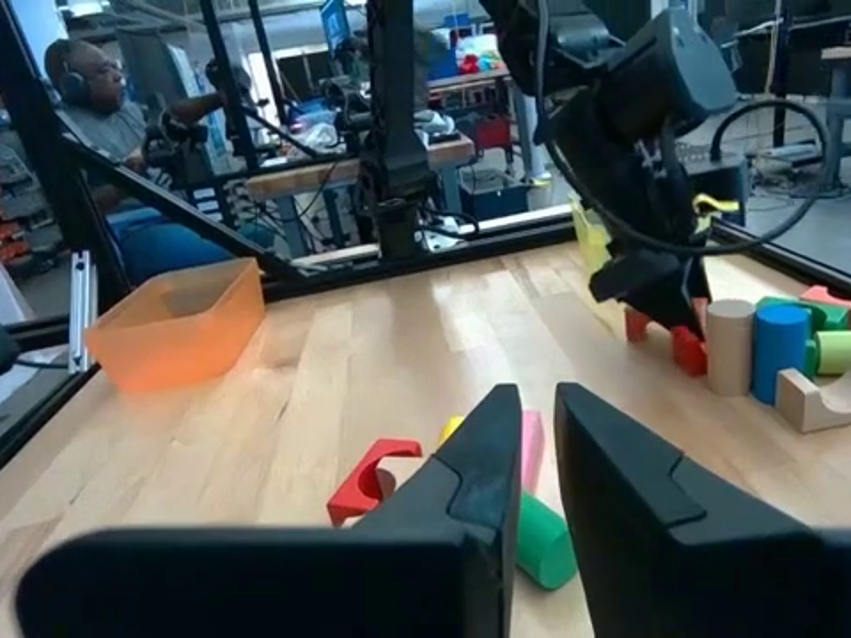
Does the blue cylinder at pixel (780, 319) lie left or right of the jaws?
Right, as far as I can tell.

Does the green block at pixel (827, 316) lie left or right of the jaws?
Right, as far as I can tell.

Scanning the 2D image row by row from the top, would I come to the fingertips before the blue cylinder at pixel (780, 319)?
No.

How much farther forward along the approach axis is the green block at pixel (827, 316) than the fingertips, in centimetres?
Something like 29 centimetres.

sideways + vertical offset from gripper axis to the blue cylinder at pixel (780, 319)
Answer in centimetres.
Go 18 centimetres right and 7 centimetres down.

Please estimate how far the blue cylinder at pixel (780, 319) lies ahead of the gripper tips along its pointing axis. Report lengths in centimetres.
24 centimetres from the fingertips.

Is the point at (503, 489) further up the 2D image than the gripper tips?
No.

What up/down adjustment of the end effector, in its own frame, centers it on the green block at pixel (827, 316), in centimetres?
It's 9 centimetres down in the gripper's frame.

